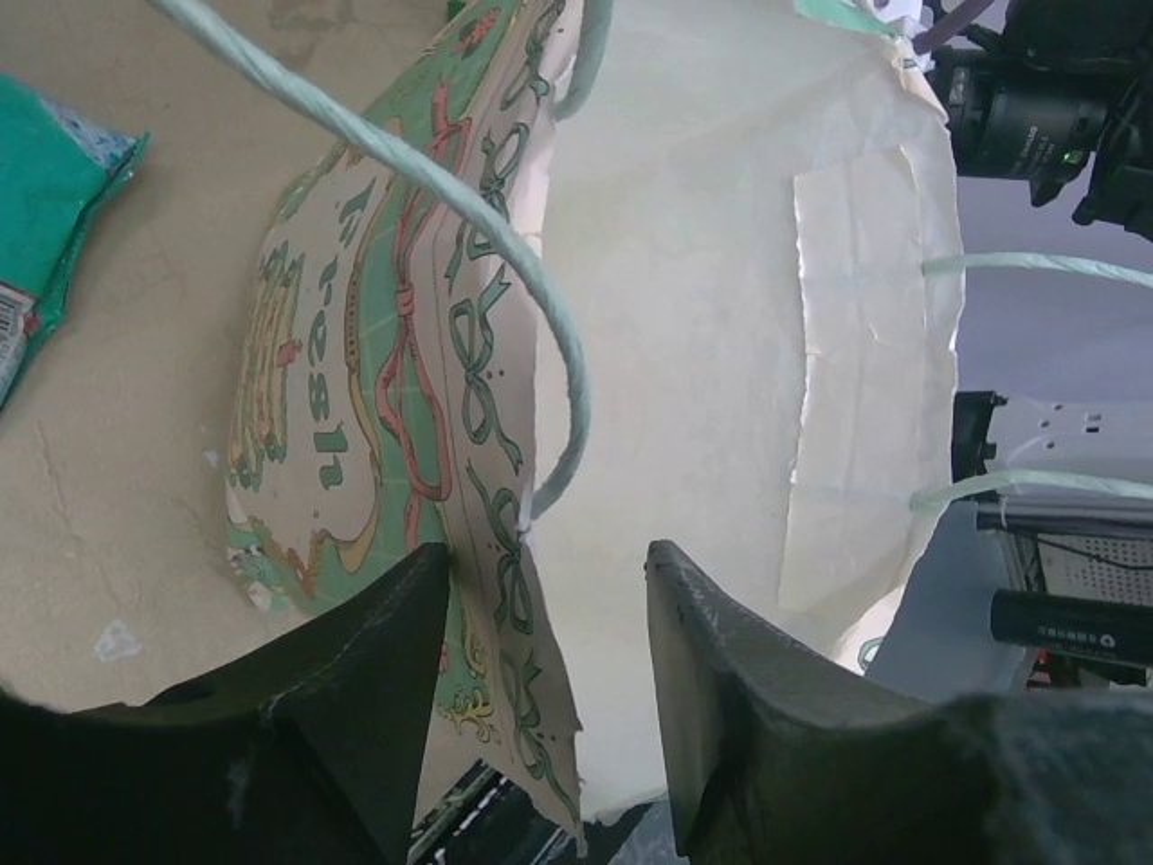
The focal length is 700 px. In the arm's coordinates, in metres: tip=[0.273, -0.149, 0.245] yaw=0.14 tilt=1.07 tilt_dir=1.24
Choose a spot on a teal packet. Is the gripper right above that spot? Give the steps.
Teal packet: pixel (65, 163)
Spot straight below the gripper: (242, 517)
Gap right in the image ≈ -0.076 m
Gap up in the image ≈ 0.132 m
Image right, in the arm's axes = (cos(yaw), sin(yaw)) = (cos(0.14), sin(0.14)) = (0.990, 0.140)
Image up, in the arm's axes = (-sin(yaw), cos(yaw)) = (-0.140, 0.990)
Move = gap right × image right + gap up × image up = -0.076 × (0.990, 0.140) + 0.132 × (-0.140, 0.990) = (-0.094, 0.120) m
Target = tip + move = (0.273, -0.149) + (-0.094, 0.120) = (0.179, -0.029) m
Distance to move = √((-0.094)² + 0.120²) = 0.152 m
Lined up (within 0.02 m)? 0.152 ≥ 0.02, so no
